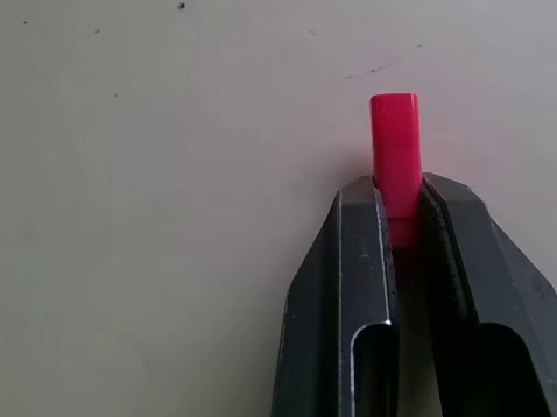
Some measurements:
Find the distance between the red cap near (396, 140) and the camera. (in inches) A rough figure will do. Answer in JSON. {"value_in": 4}
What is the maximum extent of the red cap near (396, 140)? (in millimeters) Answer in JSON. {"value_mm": 31}
